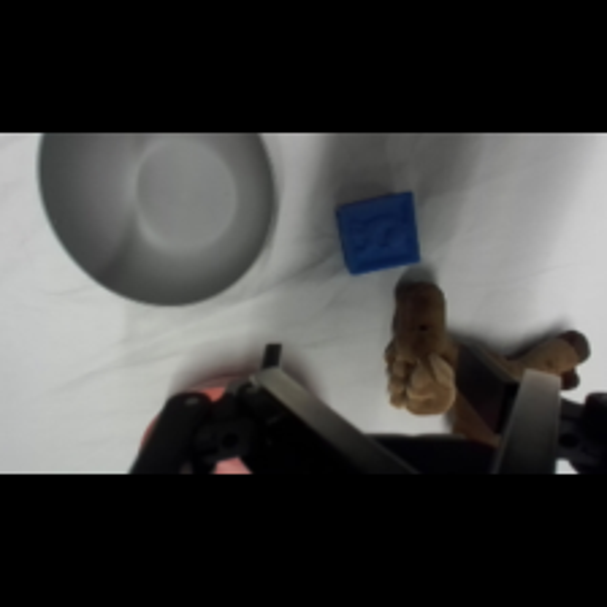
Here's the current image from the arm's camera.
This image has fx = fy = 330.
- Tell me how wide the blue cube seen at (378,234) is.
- 5.9 centimeters
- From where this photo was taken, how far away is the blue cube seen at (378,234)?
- 26.0 centimeters
